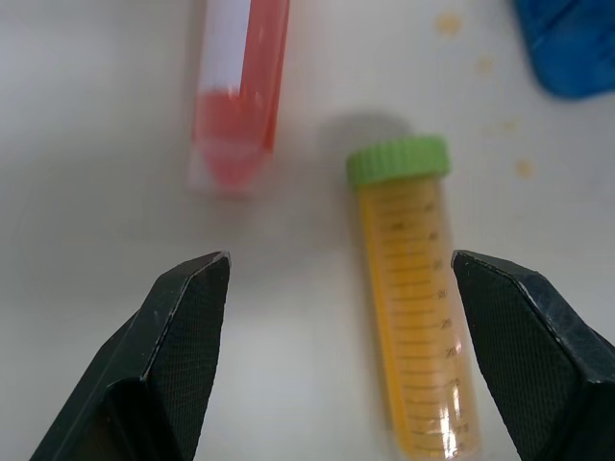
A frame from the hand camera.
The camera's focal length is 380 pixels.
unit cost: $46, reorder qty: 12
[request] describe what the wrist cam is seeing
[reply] Two dark gripper fingers are over a pale surface with an orange-yellow tube with a green cap, a red and white tube-like object, and part of a blue object in the top right corner.
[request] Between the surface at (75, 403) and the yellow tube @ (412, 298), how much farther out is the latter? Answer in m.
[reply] Roughly 0.077 m farther from the camera.
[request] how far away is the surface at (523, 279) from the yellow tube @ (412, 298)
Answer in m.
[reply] Just about 0.061 m.
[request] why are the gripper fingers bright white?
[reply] they aren't, they're black
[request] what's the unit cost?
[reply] $46
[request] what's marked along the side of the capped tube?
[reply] evenly spaced graduation lines
